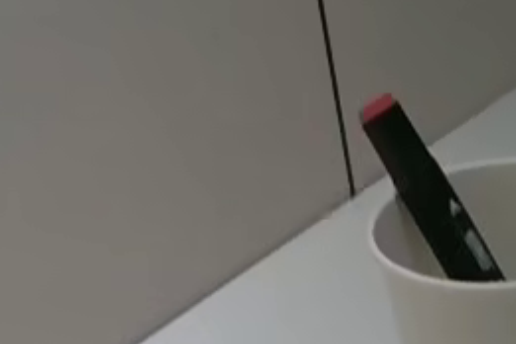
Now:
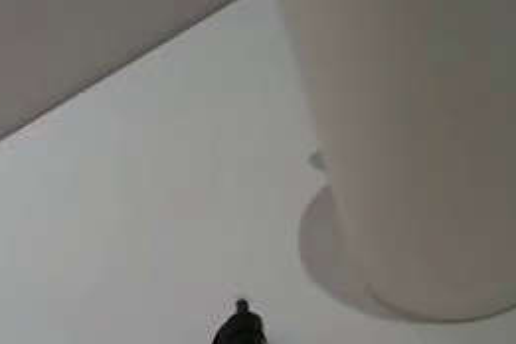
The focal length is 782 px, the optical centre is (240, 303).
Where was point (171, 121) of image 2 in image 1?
[261, 342]
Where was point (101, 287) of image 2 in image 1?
out of view
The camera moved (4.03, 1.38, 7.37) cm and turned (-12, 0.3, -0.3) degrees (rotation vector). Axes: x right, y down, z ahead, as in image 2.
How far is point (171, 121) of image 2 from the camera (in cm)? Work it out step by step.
Match in image 1: (261, 342)
Lens distortion: small
Corrected for the turn = (261, 342) rotated by (12, -0.3, 0.3) degrees = (257, 177)
Disparity in x = 257 - 171 = 86 px
Pixels from centre = 257 - 240 = 17 px
Depth = (focal length · move right - pixels from centre · move ahead) / disparity = (782 · 4.03 - 17 · 7.37) / 86 = (3151.46 - 125.29) / 86 = 3026.17 / 86 = 35.2 cm
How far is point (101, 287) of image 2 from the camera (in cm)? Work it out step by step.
Match in image 1: out of view, so can't triangulate
Depth ≈ 27.7 cm
